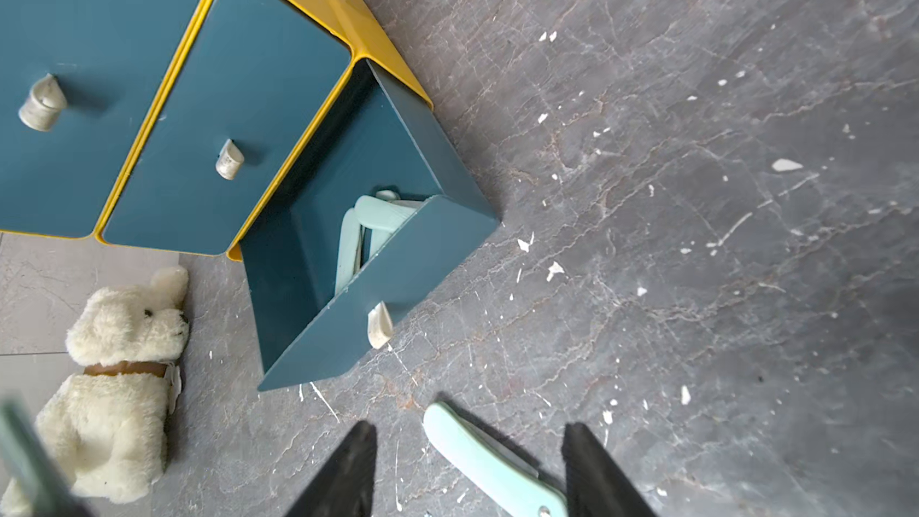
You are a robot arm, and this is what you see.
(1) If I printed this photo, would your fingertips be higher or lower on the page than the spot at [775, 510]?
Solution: The fingertips are higher in the photo.
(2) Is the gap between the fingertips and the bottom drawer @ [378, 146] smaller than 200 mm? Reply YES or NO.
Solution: NO.
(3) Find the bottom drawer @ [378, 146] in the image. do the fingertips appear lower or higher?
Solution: In the image, the fingertips appear lower than the bottom drawer @ [378, 146].
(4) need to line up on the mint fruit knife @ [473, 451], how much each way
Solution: 1 mm left and 114 mm down, roughly.
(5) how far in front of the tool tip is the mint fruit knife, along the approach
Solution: The mint fruit knife: 74 mm.
